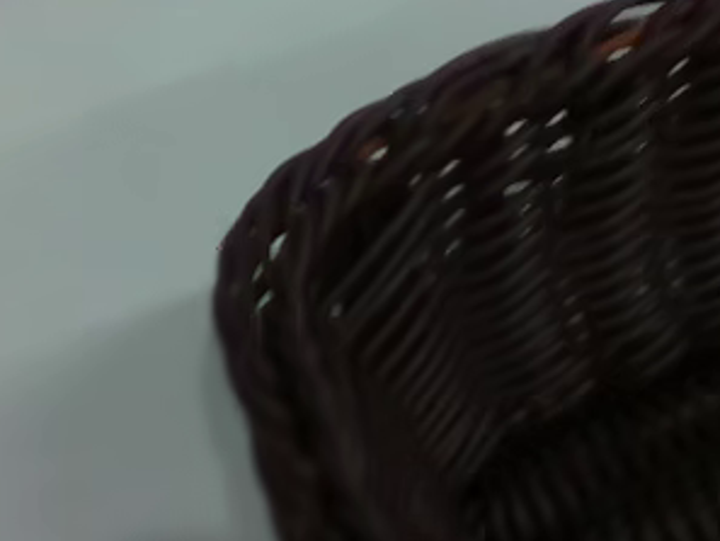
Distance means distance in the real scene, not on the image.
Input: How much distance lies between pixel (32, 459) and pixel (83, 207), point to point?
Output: Approximately 8.2cm.
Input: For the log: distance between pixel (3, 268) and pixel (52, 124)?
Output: Approximately 5.4cm.
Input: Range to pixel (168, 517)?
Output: Approximately 39.0cm.
